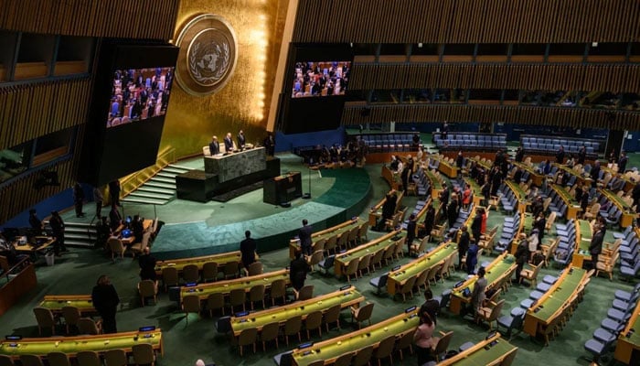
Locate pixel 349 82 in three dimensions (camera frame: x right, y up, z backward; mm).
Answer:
(1444, 4865, -24750)

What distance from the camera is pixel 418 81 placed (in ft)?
82.8

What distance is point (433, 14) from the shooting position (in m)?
23.2

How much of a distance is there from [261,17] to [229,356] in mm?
16316

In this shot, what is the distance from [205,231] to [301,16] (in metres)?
11.4

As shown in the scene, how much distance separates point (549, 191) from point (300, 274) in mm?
12779

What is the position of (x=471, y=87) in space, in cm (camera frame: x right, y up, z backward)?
(743, 469, -2500)

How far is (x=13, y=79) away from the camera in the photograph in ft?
34.0

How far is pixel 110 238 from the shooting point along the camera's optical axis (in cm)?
1364

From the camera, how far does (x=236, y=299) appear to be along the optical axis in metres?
10.8

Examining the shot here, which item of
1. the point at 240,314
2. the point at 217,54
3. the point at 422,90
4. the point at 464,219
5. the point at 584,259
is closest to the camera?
the point at 240,314

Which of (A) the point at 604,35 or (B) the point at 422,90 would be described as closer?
(A) the point at 604,35

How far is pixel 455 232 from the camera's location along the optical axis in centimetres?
1506

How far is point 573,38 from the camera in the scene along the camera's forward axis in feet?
73.3

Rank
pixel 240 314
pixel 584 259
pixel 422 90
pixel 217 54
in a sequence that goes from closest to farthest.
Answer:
pixel 240 314 → pixel 584 259 → pixel 217 54 → pixel 422 90

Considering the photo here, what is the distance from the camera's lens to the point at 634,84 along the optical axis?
2266 cm

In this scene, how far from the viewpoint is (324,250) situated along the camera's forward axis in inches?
564

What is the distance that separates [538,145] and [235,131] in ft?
51.6

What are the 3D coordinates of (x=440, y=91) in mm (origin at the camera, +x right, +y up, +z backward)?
(6592, 5038, -27922)

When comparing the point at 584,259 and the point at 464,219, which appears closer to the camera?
the point at 584,259

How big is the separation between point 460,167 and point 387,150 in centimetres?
435

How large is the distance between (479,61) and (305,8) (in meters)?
9.00

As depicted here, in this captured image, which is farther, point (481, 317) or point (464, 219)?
point (464, 219)
